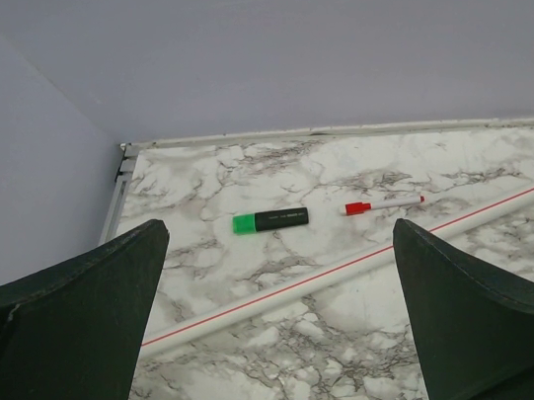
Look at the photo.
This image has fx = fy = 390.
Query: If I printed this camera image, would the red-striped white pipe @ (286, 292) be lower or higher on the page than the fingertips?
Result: Lower
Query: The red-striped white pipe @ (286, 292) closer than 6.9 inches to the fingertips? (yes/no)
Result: No
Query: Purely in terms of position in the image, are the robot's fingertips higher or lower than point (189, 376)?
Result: Higher
